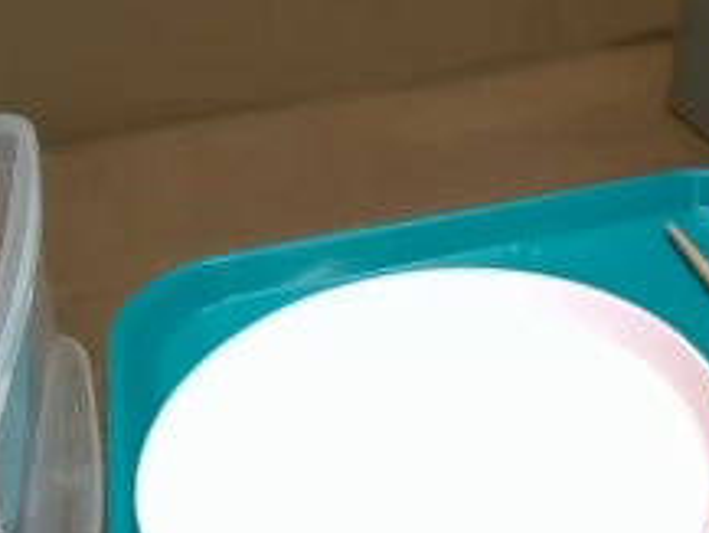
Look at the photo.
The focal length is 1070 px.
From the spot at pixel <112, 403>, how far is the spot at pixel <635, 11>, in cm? 42.9 centimeters
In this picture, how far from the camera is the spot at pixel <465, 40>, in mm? 638 millimeters
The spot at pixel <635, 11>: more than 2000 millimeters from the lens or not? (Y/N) N
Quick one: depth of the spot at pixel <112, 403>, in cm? 39.1 centimeters
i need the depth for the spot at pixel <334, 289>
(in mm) 412 millimeters
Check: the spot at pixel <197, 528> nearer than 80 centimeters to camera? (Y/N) Y
